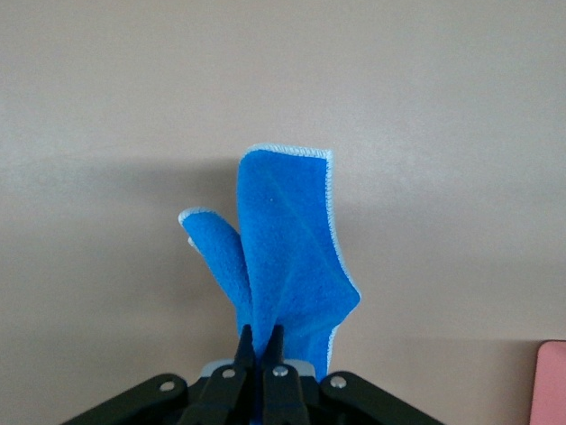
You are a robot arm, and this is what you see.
From where the picture was taken, the surface at [198, 412] is about 9.0 cm away.
The surface at [216, 75] has a depth from the camera of 31.5 cm.
A straight line from the surface at [16, 24] to the surface at [145, 378] would be 35.5 cm long.
The segment joining the surface at [484, 161] and the surface at [459, 355] has a length of 18.9 cm.
The distance from the camera to the surface at [16, 24] is 31.7 cm.
